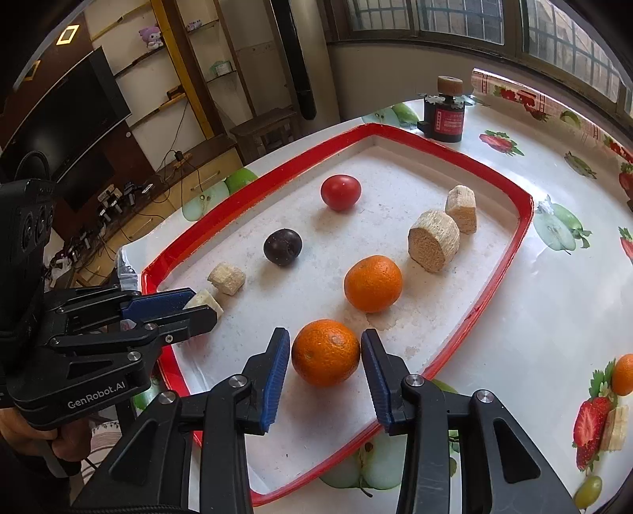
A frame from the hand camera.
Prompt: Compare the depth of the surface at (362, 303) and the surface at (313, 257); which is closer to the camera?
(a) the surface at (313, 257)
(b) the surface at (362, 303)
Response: (b) the surface at (362, 303)

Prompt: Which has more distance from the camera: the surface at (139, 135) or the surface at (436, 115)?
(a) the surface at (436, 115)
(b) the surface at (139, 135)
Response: (b) the surface at (139, 135)

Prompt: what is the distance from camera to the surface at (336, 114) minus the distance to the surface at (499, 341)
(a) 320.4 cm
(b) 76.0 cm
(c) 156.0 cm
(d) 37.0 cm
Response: (c) 156.0 cm

